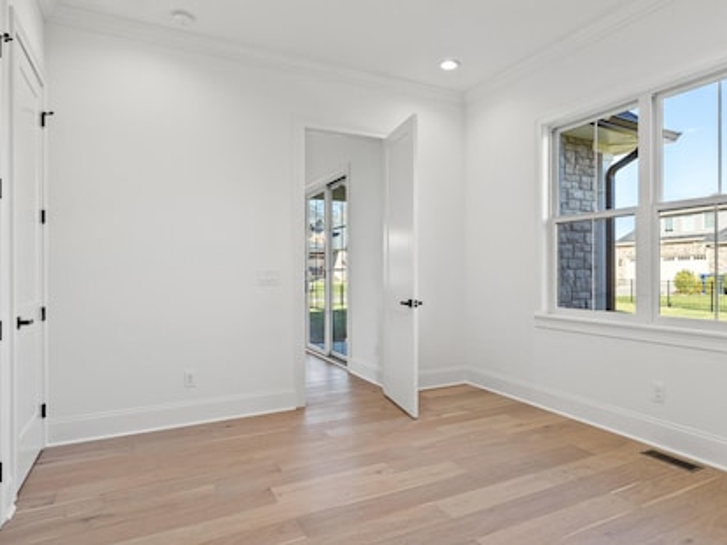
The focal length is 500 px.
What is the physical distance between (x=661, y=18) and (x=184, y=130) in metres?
3.33

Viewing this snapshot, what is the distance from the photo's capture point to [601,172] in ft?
12.0

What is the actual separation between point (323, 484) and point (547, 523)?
1.16 metres

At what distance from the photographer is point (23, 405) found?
113 inches

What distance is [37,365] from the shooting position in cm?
325

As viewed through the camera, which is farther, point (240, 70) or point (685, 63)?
point (240, 70)

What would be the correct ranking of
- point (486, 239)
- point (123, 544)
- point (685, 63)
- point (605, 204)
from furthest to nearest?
point (486, 239) > point (605, 204) > point (685, 63) > point (123, 544)

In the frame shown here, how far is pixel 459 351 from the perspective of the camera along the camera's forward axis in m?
4.84

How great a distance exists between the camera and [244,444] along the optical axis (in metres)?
3.38

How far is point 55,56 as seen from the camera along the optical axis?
3.51m

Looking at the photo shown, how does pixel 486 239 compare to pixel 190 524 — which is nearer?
pixel 190 524

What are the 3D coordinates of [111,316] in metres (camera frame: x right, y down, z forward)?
(-1.71, 0.30, 3.64)

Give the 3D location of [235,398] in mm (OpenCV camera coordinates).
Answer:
(-958, 967, 3962)

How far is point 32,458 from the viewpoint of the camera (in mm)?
3101

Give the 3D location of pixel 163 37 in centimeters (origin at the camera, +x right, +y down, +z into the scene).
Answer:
(-141, -168, 378)

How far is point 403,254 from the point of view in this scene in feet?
13.6

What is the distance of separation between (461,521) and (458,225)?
10.1 feet

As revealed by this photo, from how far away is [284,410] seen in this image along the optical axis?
408 cm

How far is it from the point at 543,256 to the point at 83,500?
3.41 meters

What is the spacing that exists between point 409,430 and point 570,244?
6.27 ft

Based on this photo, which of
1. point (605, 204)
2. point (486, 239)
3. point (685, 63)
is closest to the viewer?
point (685, 63)

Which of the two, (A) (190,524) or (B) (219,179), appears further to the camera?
(B) (219,179)

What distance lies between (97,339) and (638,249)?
3.73 meters
